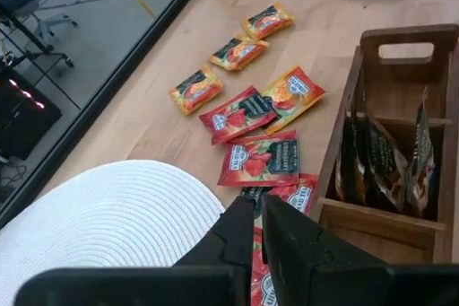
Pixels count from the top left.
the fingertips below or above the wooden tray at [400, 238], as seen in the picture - Above.
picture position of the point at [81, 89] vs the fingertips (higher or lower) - Higher.
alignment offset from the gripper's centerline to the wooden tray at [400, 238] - Right by 11cm / down by 7cm.
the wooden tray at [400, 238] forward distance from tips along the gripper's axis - 7cm.
